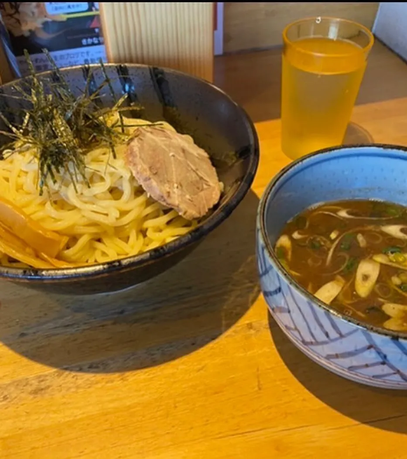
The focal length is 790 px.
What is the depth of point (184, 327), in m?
0.510
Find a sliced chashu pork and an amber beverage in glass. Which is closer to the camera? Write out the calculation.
Sliced chashu pork: pixel (174, 170), depth ≈ 52.9 cm
Amber beverage in glass: pixel (319, 82), depth ≈ 58.8 cm
Compare the depths: 52.9 < 58.8
Answer: sliced chashu pork
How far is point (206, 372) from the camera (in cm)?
48.7
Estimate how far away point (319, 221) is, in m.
0.517
